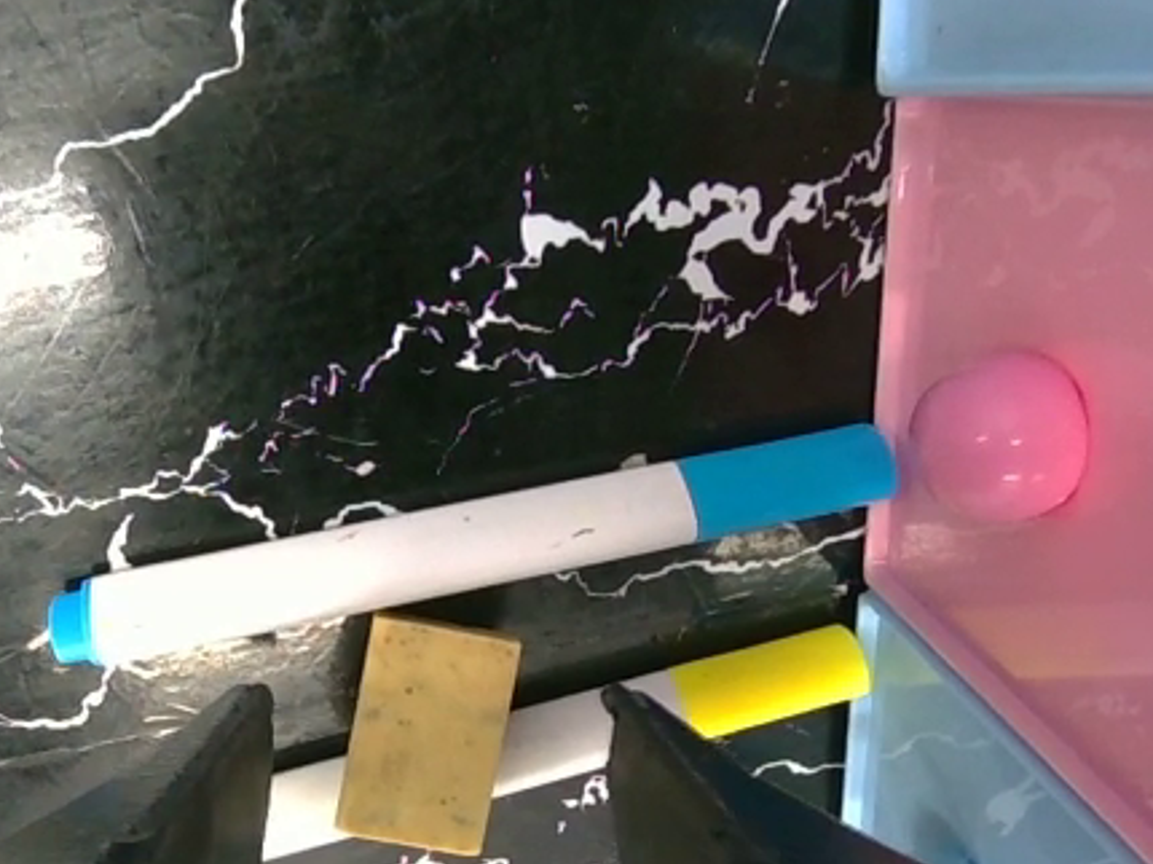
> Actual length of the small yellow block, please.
Maybe 3.2 cm.
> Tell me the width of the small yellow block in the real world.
Close to 2.1 cm.
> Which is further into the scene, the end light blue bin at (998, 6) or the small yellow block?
The small yellow block is further away.
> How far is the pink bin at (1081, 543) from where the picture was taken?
About 11.3 cm from the camera.
